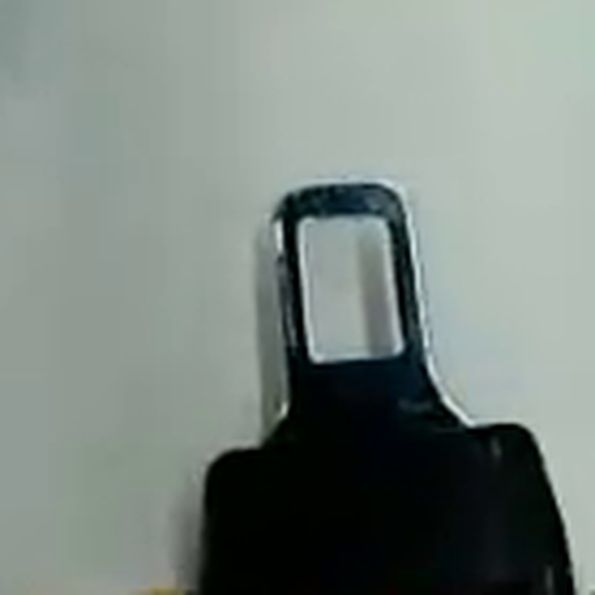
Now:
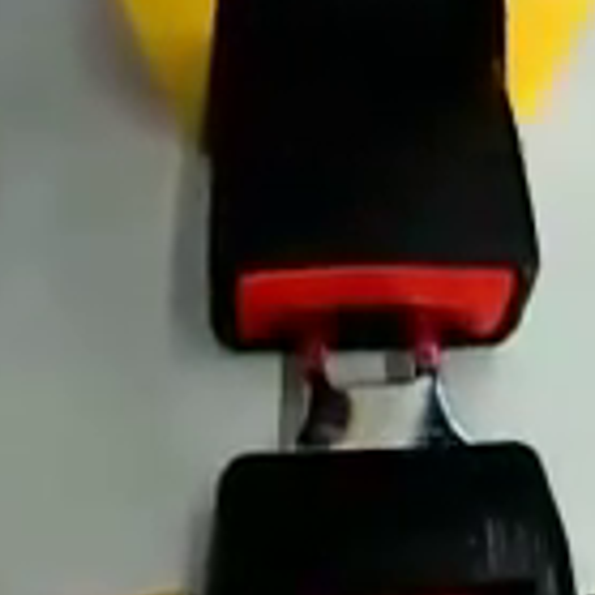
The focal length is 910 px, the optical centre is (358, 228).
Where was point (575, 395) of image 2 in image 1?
out of view
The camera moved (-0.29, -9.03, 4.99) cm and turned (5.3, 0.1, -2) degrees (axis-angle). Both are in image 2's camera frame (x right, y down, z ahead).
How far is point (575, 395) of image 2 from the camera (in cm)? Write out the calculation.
Same point in image 1: out of view, so can't triangulate
Estimated depth ≈ 15.2 cm
